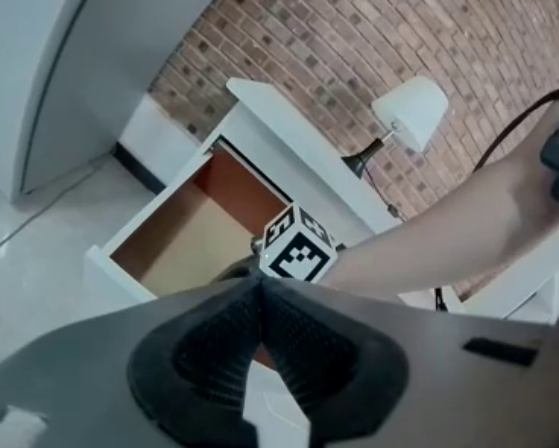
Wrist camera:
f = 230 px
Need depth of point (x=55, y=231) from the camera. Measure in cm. 57.7 centimetres
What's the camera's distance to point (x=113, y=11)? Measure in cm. 28.3 centimetres
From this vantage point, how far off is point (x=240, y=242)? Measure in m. 0.510 metres
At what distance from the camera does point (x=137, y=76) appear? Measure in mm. 591 millimetres
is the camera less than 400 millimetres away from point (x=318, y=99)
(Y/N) N
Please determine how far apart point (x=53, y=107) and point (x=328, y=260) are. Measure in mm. 700 millimetres
